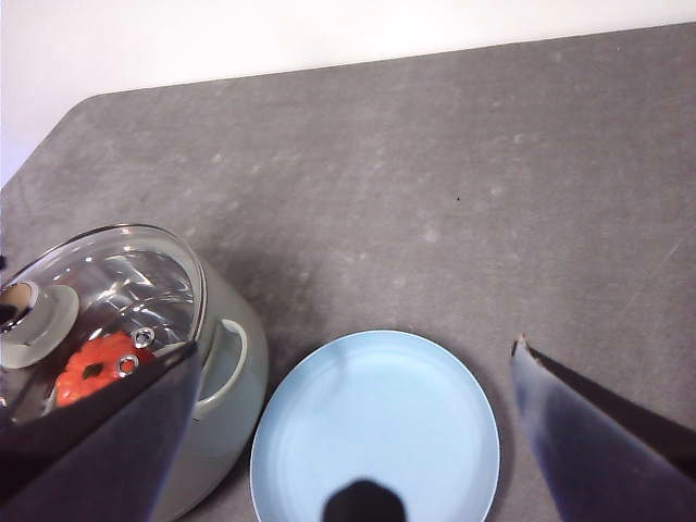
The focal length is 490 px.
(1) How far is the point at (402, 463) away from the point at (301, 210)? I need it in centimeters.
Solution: 32.4 centimeters
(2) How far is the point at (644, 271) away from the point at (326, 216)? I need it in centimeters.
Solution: 33.0 centimeters
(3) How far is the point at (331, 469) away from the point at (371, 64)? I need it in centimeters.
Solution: 58.6 centimeters
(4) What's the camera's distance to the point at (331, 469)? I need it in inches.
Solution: 15.9 inches
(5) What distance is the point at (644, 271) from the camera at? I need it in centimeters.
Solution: 42.8 centimeters
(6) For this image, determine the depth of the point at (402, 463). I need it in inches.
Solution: 15.4 inches
